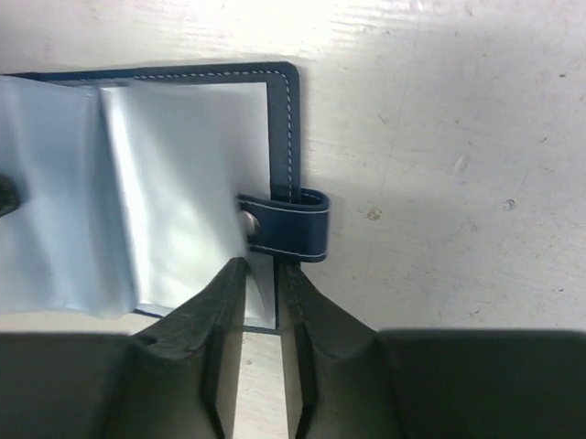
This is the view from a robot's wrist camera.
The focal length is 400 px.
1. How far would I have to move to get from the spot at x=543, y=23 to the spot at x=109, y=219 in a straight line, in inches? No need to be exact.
6 inches.
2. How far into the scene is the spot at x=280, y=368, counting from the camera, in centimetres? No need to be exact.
18 centimetres.
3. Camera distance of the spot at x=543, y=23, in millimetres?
115 millimetres.
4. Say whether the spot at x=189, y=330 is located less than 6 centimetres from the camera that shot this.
No.
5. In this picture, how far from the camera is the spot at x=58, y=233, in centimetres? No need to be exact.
15 centimetres.
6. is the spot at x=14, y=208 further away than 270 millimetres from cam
No.
